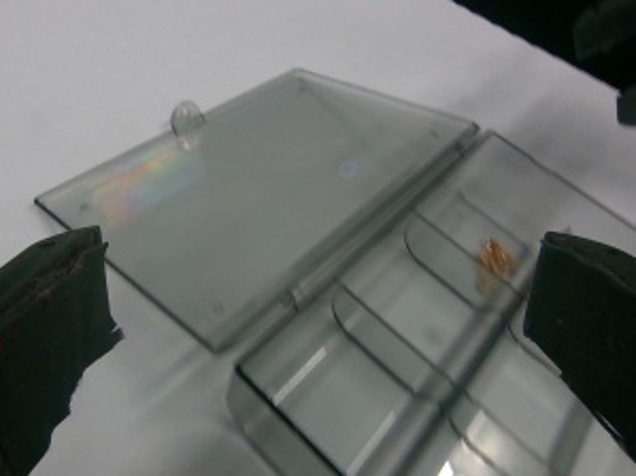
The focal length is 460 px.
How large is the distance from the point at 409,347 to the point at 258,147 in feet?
0.433

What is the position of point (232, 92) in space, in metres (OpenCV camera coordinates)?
(-0.053, -0.089, 0.277)

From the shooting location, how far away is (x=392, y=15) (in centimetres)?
38.6

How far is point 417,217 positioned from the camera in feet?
0.830

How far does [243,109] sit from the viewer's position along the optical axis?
27.1cm

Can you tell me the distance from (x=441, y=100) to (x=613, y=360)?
278 mm

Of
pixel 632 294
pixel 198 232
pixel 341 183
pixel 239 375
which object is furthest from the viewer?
pixel 341 183

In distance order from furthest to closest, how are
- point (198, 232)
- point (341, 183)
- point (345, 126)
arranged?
1. point (345, 126)
2. point (341, 183)
3. point (198, 232)

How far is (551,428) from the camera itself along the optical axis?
0.655 feet

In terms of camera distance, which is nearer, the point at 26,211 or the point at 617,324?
the point at 617,324

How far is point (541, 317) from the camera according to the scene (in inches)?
3.71

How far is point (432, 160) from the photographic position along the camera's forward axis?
286 mm

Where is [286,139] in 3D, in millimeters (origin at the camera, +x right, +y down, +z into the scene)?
(-19, -57, 265)

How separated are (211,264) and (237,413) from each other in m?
0.066

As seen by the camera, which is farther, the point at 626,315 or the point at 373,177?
the point at 373,177

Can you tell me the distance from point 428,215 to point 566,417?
111 mm

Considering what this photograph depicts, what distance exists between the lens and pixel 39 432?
0.065 m

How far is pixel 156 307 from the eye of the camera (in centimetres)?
18.5

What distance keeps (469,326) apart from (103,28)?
280mm

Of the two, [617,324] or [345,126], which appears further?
[345,126]

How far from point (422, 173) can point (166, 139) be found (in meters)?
0.147

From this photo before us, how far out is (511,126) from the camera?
1.087 ft

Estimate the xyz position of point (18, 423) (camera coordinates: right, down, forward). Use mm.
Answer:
(-42, 26, 60)
